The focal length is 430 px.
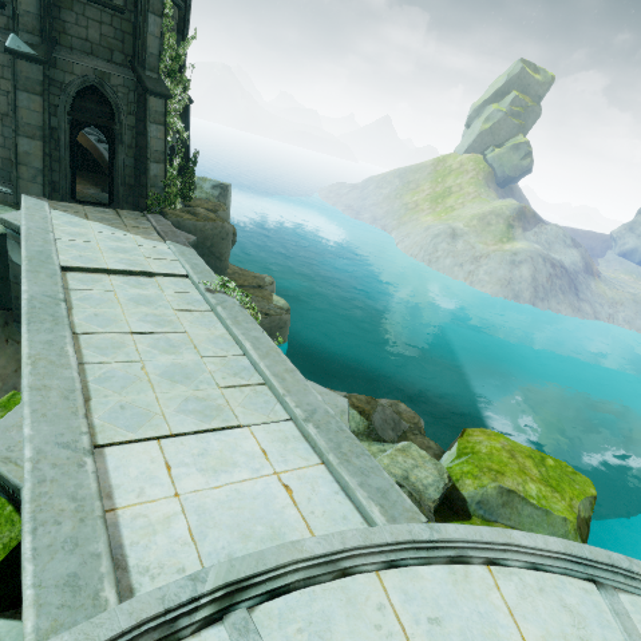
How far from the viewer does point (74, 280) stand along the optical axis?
9.53 metres

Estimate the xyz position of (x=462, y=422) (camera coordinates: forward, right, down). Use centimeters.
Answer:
(3216, 1095, 794)

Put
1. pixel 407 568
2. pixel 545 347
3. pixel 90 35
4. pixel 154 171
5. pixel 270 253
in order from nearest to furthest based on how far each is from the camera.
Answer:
1. pixel 407 568
2. pixel 90 35
3. pixel 154 171
4. pixel 545 347
5. pixel 270 253

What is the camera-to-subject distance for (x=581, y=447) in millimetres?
30070

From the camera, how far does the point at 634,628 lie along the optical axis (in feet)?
14.8

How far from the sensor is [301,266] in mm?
52483

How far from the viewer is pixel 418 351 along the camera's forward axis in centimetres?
3582

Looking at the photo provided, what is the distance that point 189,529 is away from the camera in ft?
14.8

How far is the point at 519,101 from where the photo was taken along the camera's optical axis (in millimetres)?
65271

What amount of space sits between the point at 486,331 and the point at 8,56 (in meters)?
35.4

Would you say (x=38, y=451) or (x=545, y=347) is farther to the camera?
(x=545, y=347)

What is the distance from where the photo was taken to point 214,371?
24.6 feet

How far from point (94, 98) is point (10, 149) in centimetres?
306

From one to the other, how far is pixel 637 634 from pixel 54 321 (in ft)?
30.4

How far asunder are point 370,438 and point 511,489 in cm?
400

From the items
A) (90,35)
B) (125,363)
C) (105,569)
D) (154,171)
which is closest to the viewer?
(105,569)

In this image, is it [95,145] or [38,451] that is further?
[95,145]

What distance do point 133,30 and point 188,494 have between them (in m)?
15.0

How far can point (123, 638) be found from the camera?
126 inches

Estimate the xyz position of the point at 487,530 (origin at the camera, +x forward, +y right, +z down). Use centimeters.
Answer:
(518, 213, 269)

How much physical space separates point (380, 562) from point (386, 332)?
34505 millimetres

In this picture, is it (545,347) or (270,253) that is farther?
(270,253)

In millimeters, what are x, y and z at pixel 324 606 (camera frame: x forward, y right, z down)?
(3957, 42, 2823)
